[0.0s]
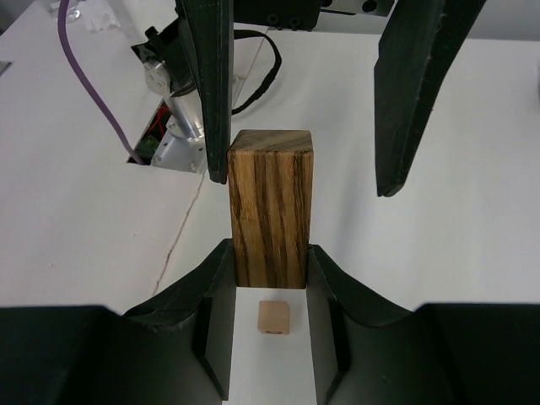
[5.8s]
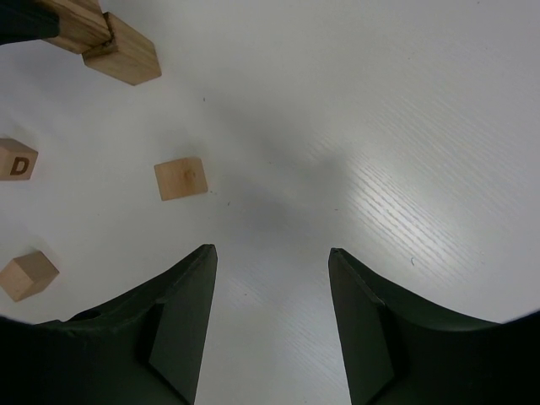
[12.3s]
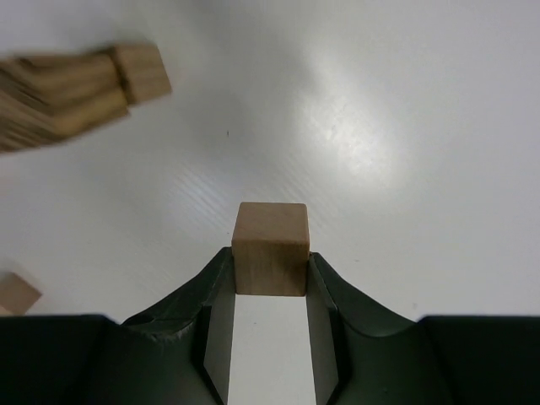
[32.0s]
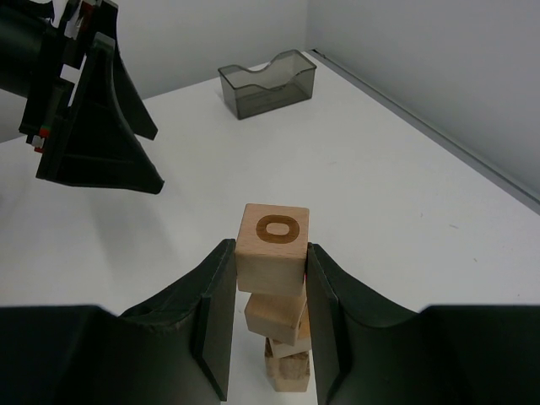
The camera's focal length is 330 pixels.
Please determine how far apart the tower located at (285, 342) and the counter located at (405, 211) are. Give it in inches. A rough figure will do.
13
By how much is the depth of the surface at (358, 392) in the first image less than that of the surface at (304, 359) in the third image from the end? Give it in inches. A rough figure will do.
9
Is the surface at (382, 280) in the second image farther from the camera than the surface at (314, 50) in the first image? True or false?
False
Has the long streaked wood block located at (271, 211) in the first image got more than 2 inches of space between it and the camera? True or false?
True
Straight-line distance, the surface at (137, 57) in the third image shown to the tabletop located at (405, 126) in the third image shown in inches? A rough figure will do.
7
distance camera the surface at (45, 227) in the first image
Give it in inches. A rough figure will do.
18
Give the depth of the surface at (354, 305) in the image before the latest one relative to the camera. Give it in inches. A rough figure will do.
3
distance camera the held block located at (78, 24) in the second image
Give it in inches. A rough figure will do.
8
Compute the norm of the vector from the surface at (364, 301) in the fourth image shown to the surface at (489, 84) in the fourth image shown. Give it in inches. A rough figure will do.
22
